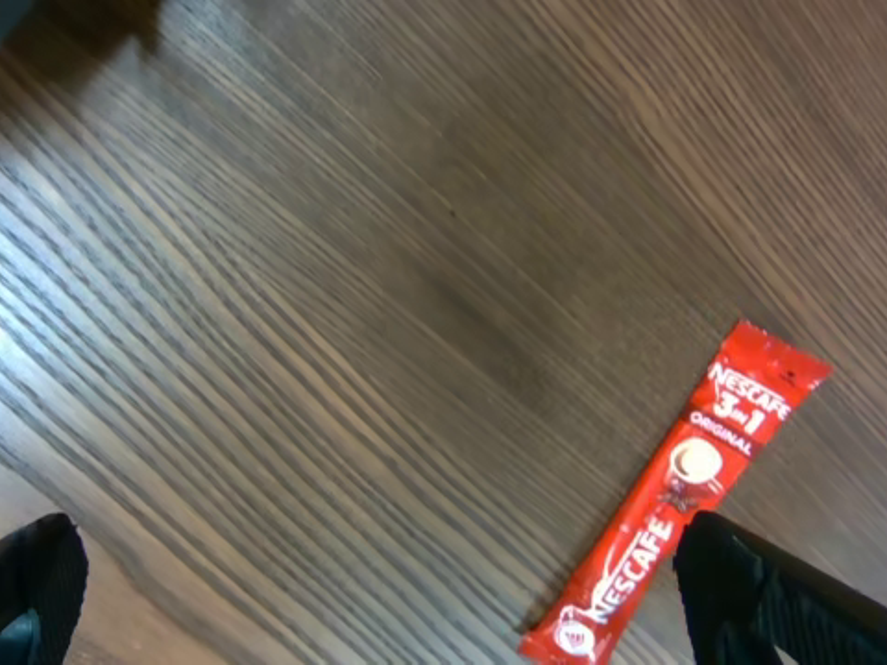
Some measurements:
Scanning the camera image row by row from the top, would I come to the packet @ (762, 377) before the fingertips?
Yes.
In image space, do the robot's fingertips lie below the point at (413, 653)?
No.
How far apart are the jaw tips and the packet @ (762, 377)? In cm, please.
Around 18.4 centimetres.
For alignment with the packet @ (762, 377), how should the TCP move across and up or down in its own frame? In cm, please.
Right 13.7 centimetres, then down 3.7 centimetres.
